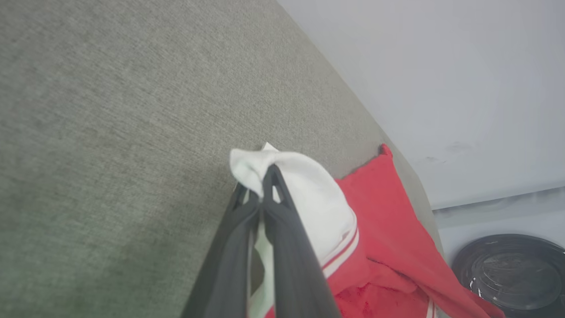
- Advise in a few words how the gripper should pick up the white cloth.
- Pinch a raised fold and lift gently.
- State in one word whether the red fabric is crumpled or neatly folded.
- Crumpled
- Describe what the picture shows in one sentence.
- A dark gripper reaches over red and white fabric lying on a grey surface, with a pale wall and a round black object to the side.
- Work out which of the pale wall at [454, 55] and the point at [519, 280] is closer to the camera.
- The pale wall
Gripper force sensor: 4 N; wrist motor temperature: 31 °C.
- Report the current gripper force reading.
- The gripper force reading is 4 N.
